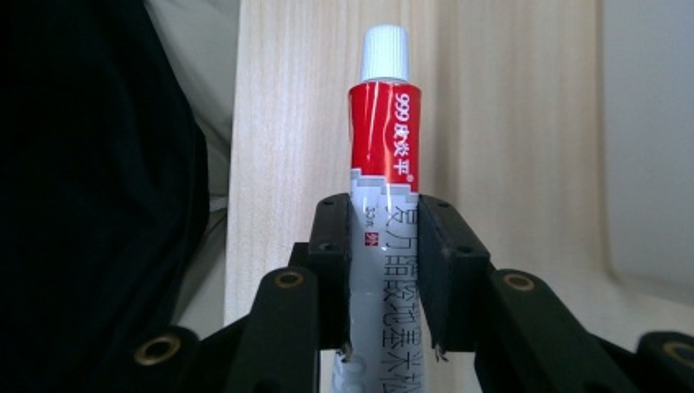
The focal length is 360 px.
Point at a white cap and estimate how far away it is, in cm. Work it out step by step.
Pixel: (387, 54)
Edges: (364, 53), (408, 53)
Apparent size = 408 − 364 = 44 px
Physical size ≈ 1.4 cm
Depth = focal length × physical size ÷ apparent size = 360 × 1.4 ÷ 44 = 11.5 cm
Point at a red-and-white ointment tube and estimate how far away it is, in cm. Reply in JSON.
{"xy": [382, 367], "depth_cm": 9.0}
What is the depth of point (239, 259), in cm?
16.4
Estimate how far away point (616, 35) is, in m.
0.152
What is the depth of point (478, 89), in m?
0.161
